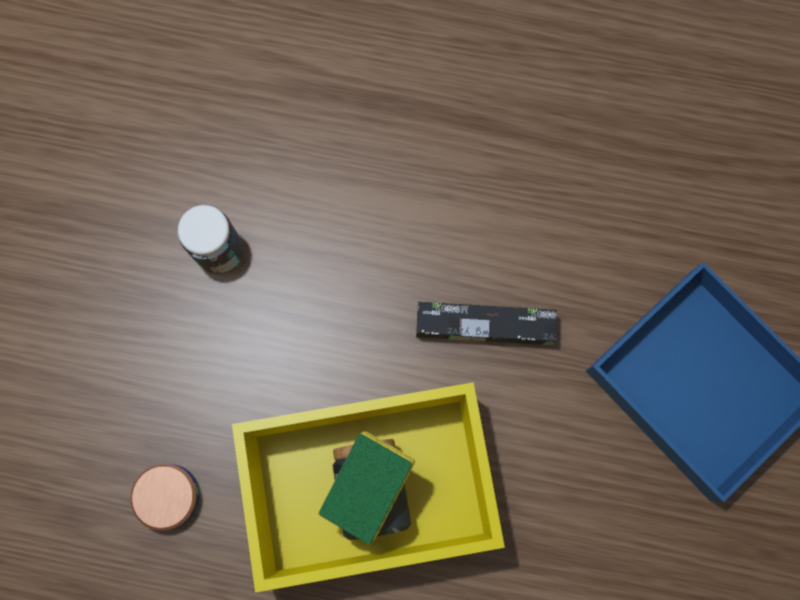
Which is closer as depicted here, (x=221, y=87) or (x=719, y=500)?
(x=719, y=500)

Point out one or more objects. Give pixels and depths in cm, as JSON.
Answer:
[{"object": "can", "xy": [165, 497], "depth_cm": 121.3}, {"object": "bin", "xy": [705, 383], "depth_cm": 127.7}]

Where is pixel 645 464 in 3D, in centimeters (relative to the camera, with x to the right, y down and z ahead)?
(32.9, 22.0, 125.9)

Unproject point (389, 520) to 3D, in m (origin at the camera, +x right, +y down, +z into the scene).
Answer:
(-0.013, 0.272, 1.158)

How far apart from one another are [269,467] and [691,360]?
0.59 meters

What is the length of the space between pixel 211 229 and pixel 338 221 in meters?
0.20

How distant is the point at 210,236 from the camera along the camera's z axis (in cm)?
119.4

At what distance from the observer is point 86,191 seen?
1326mm

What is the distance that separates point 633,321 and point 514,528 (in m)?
0.33

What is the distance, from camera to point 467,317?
1254 millimetres

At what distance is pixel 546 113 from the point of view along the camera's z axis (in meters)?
1.35

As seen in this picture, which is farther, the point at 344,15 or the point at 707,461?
the point at 344,15

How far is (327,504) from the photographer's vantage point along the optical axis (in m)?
1.14

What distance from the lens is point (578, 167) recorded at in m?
1.34

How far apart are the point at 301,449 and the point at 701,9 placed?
862 millimetres

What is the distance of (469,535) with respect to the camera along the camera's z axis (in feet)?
4.06

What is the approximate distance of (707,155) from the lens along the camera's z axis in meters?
1.34

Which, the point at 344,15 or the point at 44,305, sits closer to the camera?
the point at 44,305
